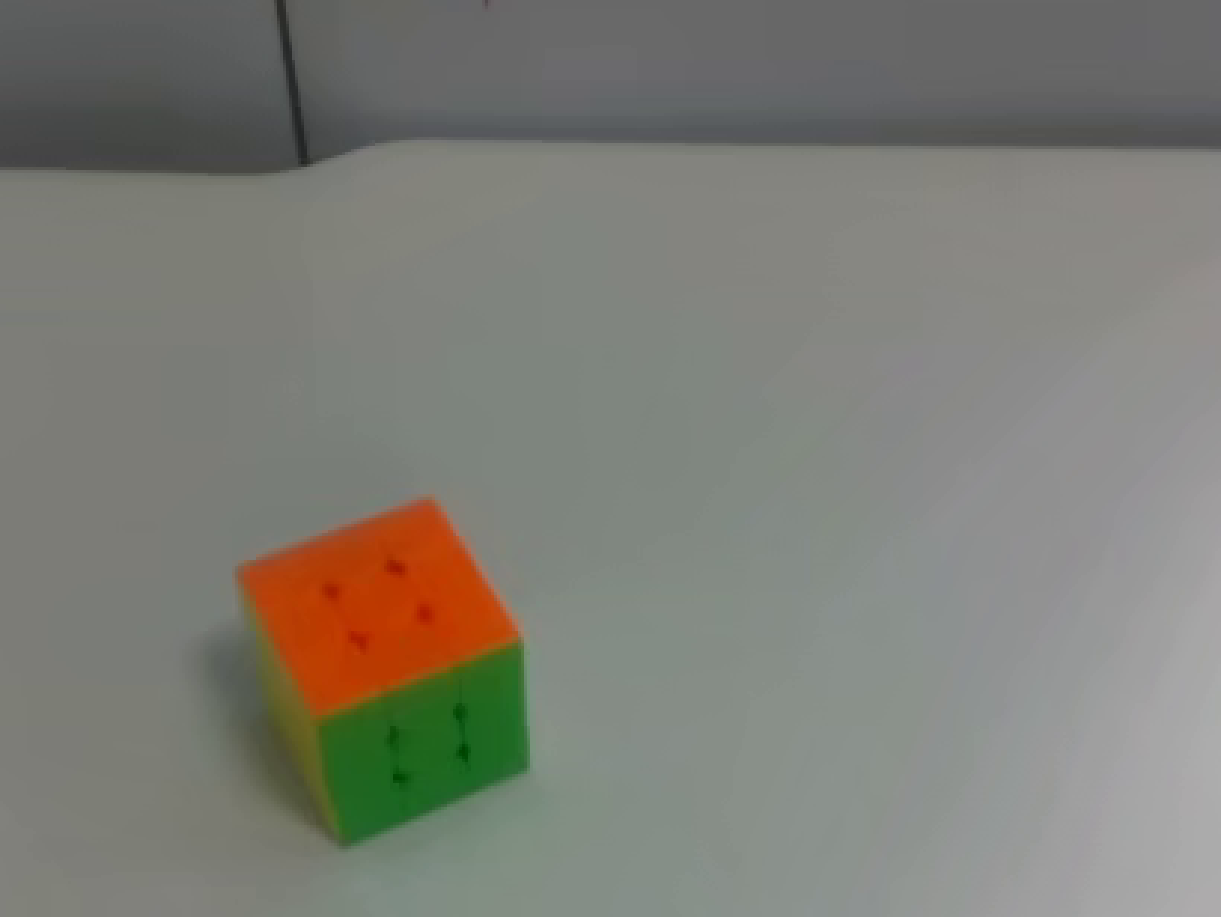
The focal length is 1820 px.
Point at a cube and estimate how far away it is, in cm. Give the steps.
Position in the image: (385, 635)
Endpoints: (339, 532), (447, 803)
Size in pixels = √((447 - 339)² + (803 - 532)²) = 292 px
Physical size ≈ 7.3 cm
Distance from the camera = focal length · physical size / size in pixels = 1820 · 7.3 / 292 = 45.5 cm
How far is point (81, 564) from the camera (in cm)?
52.6
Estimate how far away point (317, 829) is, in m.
0.465
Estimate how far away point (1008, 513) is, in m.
0.526
